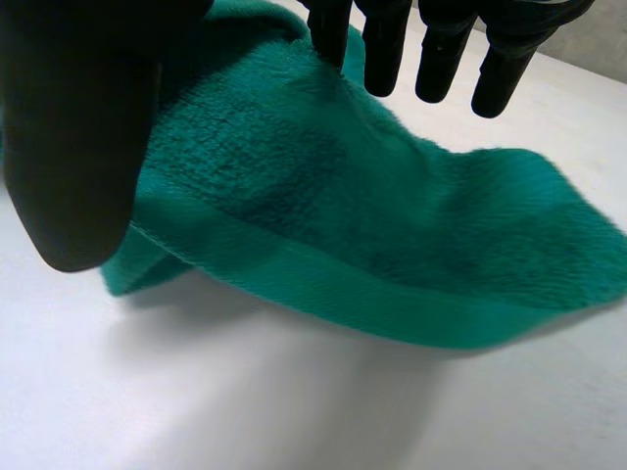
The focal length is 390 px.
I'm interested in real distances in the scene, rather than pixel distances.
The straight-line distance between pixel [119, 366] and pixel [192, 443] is 3.9 cm.
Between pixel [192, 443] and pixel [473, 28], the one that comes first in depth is pixel [192, 443].
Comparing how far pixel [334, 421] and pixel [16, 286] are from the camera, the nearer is pixel [334, 421].
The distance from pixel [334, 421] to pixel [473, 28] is 70.0 cm.
